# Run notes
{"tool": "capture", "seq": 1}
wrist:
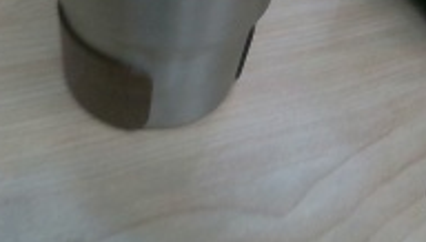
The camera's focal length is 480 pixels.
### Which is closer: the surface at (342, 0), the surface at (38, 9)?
the surface at (38, 9)

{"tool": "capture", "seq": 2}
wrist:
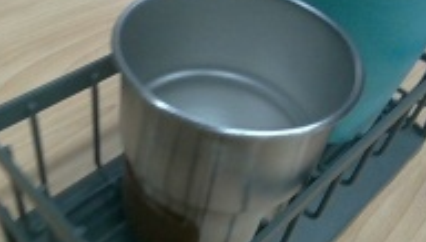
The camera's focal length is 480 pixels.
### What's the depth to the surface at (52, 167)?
26.8 cm

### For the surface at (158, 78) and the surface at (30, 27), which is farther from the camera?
the surface at (30, 27)

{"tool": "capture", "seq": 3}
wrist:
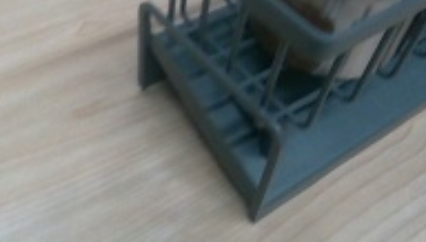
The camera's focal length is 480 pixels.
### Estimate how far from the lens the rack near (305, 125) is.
21.6 cm

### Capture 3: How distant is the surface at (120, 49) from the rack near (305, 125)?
11.8 cm

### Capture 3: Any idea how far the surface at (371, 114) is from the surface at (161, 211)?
11.4 cm

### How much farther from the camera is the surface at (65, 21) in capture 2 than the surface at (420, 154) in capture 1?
17.6 cm

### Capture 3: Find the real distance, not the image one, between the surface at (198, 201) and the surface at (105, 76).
8.9 cm

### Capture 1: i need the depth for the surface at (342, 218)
16.6 cm

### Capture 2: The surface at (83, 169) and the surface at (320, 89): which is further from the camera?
the surface at (83, 169)

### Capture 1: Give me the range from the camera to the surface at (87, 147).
16.3 cm

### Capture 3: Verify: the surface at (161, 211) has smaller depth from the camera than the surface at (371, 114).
yes

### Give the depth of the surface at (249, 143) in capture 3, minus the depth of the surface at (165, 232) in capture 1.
6.4 cm

